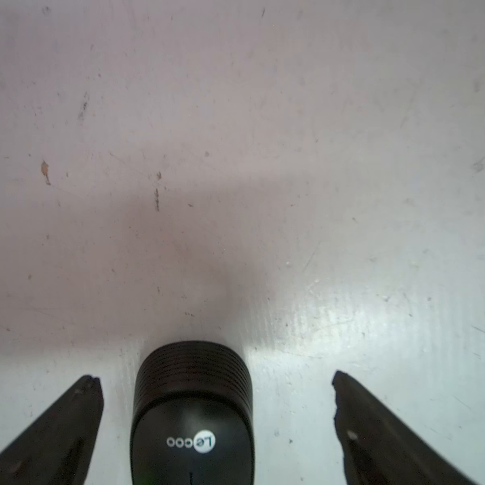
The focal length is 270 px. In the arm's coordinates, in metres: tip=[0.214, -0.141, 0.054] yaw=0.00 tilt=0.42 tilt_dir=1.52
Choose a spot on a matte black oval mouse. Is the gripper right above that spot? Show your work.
Matte black oval mouse: at (192, 420)
Going straight down, the gripper lands at: (212, 344)
Gap right in the picture: about -0.009 m
Gap up in the picture: about -0.024 m
Picture right, in the arm's axes = (cos(yaw), sin(yaw)) = (cos(0.00), sin(0.00)) = (1.000, 0.000)
Picture up, in the arm's axes = (-sin(yaw), cos(yaw)) = (0.000, 1.000)
Move = gap right * picture right + gap up * picture up = -0.009 * (1.000, 0.000) + (-0.024) * (0.000, 1.000) = (-0.009, -0.024) m
New position = tip + move = (0.214, -0.141) + (-0.009, -0.024) = (0.205, -0.165) m
Length of the move = sqrt((-0.009)^2 + (-0.024)^2) = 0.026 m
Lined up (within 0.02 m)? 0.026 >= 0.02, so no
